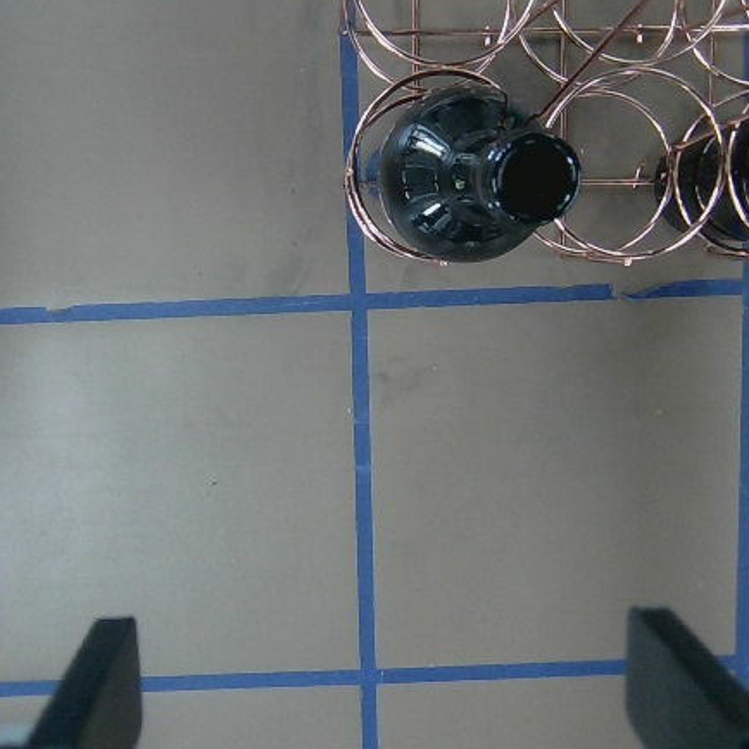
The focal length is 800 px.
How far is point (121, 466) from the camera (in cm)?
49.5
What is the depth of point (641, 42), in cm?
46.7
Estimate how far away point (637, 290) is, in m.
0.482
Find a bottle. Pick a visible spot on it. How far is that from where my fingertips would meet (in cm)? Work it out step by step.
Where the fingertips would meet: pixel (378, 629), depth ~ 16.0 cm
Bottle: pixel (492, 201), depth ~ 23.2 cm
Forward = object depth - fingertip depth = 23.2 - 16.0 = 7.2 cm
Right of the fingertips ~ 3.8 cm
Down from the fingertips ~ -9.8 cm
Total distance = sqrt(forward**2 + right**2 + down**2) = sqrt(7.2**2 + 3.8**2 + (-9.8)**2) = 12.7 cm
